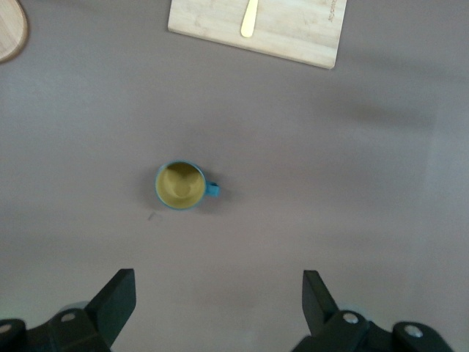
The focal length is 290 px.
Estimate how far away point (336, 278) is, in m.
0.618
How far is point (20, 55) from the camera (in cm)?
49.9
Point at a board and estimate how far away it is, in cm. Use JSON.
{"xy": [293, 37], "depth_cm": 54.8}
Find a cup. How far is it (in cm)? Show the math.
Location: (181, 185)
Edge pixels: (157, 196), (203, 174)
Span in the image = √((203 − 157)² + (196 − 174)²) = 51 px
Physical span ≈ 9.4 cm
Depth = focal length × physical span / span in the image = 290 × 9.4 / 51 = 53.5 cm
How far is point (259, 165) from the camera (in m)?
0.576
